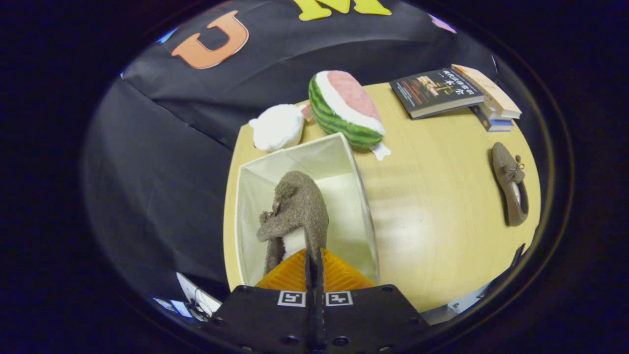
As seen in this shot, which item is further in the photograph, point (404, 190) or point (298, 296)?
point (404, 190)

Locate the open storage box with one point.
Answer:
(361, 197)

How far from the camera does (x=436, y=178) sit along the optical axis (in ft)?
0.933

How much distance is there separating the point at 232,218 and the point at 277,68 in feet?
2.145

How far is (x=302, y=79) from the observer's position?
520 mm

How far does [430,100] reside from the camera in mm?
286

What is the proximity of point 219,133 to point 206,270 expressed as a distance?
3.102 ft

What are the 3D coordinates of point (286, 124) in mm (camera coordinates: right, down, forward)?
(-83, -160, 373)

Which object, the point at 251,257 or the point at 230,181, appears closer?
the point at 251,257

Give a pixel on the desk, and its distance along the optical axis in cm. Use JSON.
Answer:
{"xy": [432, 206], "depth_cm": 26.5}

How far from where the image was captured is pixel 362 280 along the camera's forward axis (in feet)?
0.273

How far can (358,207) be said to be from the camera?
12.69 inches

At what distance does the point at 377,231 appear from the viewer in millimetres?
297

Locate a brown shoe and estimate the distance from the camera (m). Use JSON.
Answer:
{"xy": [295, 211], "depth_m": 0.160}

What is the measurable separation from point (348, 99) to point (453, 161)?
0.986 ft

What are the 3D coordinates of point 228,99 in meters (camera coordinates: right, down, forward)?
(-0.413, -0.418, 0.538)

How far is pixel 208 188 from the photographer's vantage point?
710 millimetres

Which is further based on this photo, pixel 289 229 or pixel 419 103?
pixel 419 103

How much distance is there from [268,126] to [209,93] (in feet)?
1.527

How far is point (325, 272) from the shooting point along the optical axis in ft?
0.319
